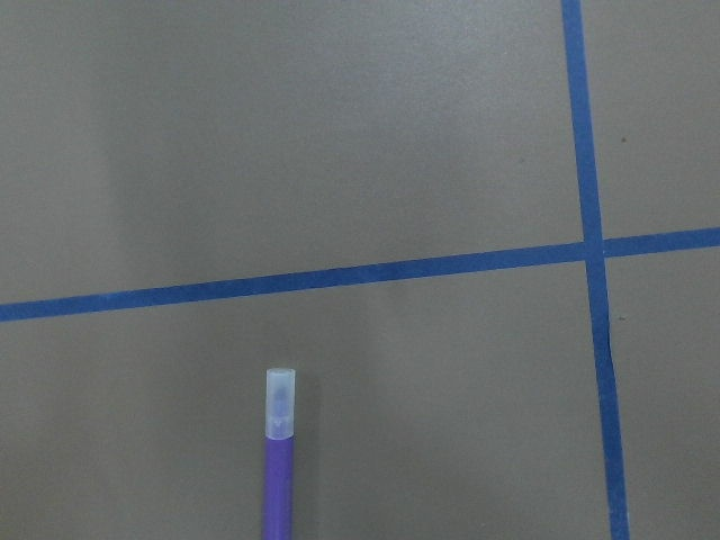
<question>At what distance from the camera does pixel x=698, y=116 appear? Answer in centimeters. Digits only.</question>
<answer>27.5</answer>
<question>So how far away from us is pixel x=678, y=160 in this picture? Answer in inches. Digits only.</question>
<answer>10.9</answer>
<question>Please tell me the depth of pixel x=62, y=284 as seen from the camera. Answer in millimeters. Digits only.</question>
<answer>296</answer>
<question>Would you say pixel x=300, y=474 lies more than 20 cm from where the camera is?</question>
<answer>Yep</answer>
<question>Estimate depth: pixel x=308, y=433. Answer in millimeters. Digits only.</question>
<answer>290</answer>
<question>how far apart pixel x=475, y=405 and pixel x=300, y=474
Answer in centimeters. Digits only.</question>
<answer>10.5</answer>
